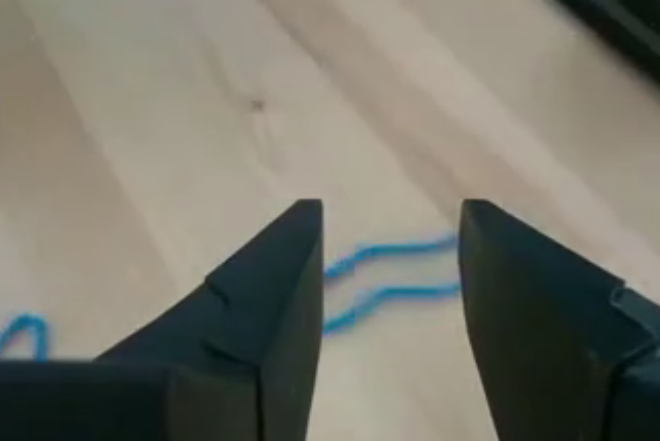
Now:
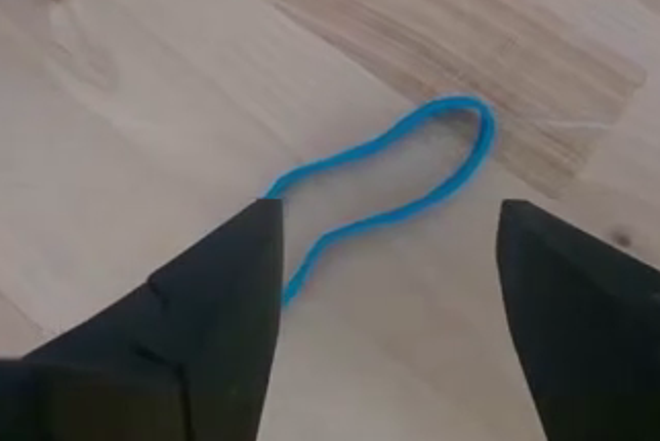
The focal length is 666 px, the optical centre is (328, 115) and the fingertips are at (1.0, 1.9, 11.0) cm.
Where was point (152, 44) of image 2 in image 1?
[309, 151]
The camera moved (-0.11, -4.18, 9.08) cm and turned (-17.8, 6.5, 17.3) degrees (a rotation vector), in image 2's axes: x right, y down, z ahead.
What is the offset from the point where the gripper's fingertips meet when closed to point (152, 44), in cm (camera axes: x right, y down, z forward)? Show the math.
In image 1: (309, 151)
Lens distortion: small
Corrected for the turn = (309, 151) rotated by (17.8, -6.5, -17.3) degrees = (212, -41)
Disparity in y = -41 - 44 = -85 px
Pixels from centre = -41 - 115 = -156 px
Depth = (focal length * move down - pixels from centre * move ahead) / disparity = (666 * (-4.18) - (-156) * 9.08) / (-85) = (-2783.88 - (-1416.48)) / (-85) = -1367.4 / (-85) = 16.1 cm
Right of the camera = (x - centre x) * depth / focal length = (152 - 328) * 16.1 / 666 = -4.3 cm
Down from the camera = (y - centre y) * depth / focal length = (44 - 115) * 16.1 / 666 = -1.7 cm
Offset = (right, down, depth) - fingertips = (-4.3, -1.7, 16.1) - (1.0, 1.9, 11.0) = (-5.3, -3.6, 5.1) cm
Would the fingertips close on that exact spot? no
